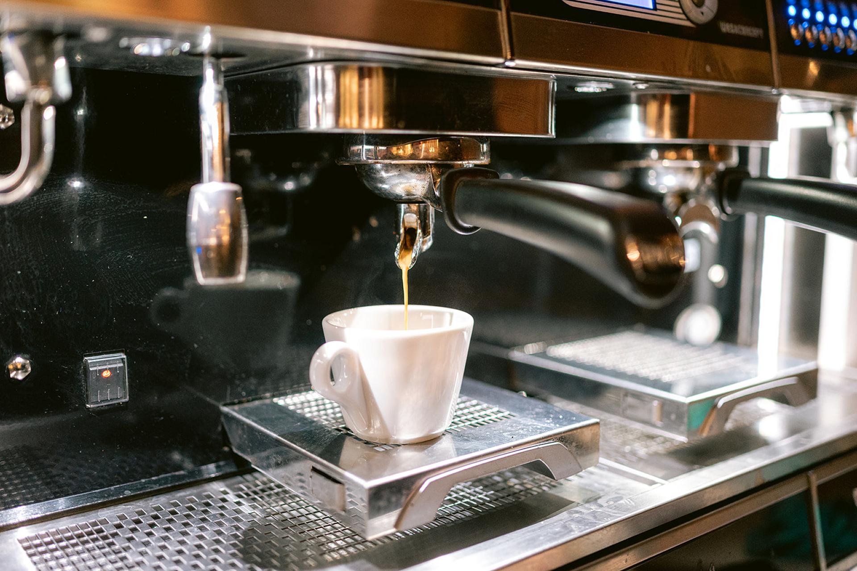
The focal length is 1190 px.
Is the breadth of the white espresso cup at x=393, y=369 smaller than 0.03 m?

no

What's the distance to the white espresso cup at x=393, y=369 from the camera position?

58.2 cm

